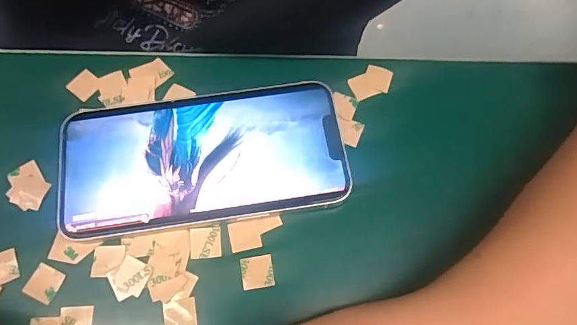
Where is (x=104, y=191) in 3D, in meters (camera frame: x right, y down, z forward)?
(-0.092, 0.015, 0.219)

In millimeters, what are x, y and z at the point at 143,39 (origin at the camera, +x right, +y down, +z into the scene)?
(-91, -77, 276)

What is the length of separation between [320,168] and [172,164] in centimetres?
7.6

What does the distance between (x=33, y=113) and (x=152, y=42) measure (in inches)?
3.17

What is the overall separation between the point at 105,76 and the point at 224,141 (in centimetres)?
8.4

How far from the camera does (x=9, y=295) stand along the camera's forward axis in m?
0.206

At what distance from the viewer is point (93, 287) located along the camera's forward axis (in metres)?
0.209

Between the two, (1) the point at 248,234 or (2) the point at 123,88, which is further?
(2) the point at 123,88

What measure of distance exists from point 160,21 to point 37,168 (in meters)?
0.111

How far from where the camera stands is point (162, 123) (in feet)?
0.764

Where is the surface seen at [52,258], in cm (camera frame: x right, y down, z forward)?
(-11.5, 4.7, 21.4)

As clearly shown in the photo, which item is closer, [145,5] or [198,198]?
[198,198]

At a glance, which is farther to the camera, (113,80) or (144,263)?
(113,80)

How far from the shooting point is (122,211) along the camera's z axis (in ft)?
0.704

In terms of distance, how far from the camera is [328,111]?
237mm

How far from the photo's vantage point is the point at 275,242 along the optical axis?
219 mm

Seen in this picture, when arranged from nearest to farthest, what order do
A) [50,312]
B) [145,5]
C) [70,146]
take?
[50,312] < [70,146] < [145,5]

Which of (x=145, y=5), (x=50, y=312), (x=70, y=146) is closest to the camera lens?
(x=50, y=312)

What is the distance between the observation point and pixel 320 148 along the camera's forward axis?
0.229 m

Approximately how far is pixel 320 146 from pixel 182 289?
9.9 cm

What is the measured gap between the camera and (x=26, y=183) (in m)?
0.226

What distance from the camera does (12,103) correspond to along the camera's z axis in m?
0.244

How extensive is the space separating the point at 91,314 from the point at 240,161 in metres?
0.101
